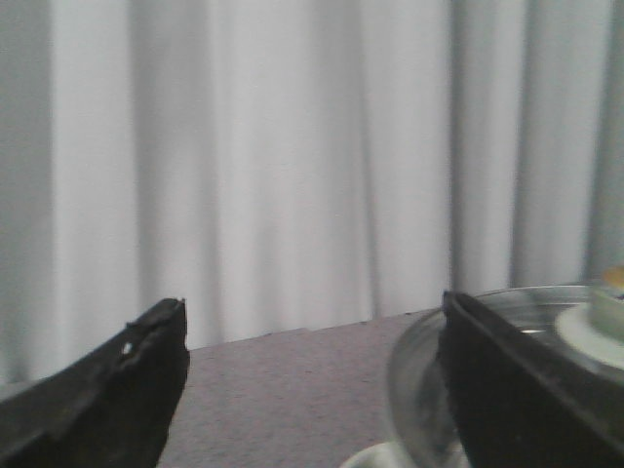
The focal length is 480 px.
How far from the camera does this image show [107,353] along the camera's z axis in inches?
3.29

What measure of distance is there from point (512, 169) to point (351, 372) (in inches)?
13.80

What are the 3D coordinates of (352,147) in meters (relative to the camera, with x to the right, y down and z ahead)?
(0.049, -0.083, 0.595)

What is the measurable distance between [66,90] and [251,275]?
28.9cm

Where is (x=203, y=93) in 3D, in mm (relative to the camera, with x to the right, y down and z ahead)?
(-128, -142, 562)

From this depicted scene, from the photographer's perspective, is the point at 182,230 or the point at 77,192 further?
the point at 182,230

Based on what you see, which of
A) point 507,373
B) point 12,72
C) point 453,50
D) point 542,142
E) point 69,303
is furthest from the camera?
point 542,142

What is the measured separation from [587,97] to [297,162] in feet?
1.38

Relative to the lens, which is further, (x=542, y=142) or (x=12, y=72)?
(x=542, y=142)

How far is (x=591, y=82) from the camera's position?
0.67m

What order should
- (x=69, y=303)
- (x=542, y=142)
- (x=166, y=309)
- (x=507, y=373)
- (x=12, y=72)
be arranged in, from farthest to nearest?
(x=542, y=142) > (x=69, y=303) > (x=12, y=72) > (x=166, y=309) > (x=507, y=373)

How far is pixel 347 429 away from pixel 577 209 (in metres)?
0.49

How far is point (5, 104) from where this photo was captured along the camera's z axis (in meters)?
0.50

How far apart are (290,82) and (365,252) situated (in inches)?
9.12

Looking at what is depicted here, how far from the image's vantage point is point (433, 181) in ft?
2.04

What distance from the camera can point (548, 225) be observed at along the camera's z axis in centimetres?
71.3

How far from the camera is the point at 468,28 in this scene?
62.1cm

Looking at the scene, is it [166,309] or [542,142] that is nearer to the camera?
[166,309]

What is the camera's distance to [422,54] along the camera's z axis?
23.06 inches

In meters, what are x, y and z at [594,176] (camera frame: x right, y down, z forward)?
(0.407, -0.054, 0.702)

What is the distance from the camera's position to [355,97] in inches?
23.18

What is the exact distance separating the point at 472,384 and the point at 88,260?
0.53 m

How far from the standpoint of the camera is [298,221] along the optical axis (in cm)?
59.4
